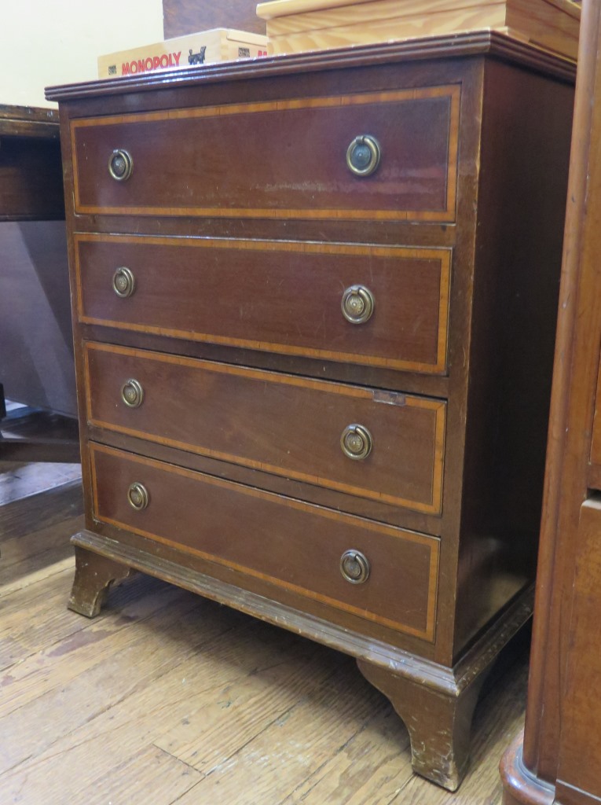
Input: Give the depth of the second long drawer located at (273, 295) relative to the camera. Use meters. Just the number.
Output: 1.38
Input: Give the depth of the drawer front located at (276, 159) relative to the camera. Use meters. Just the number.
Output: 1.34
Input: Give the depth of the third long drawer located at (273, 423) relative to the camera. Use meters. Just the number.
Output: 1.43
Input: Give the depth of the chest of drawers located at (324, 348) relative to the camera. Use meters. Just the number.
Output: 1.35
Input: Give the depth of the pine wood box located at (184, 53) relative to the camera. Use meters. Just the number.
Output: 1.56
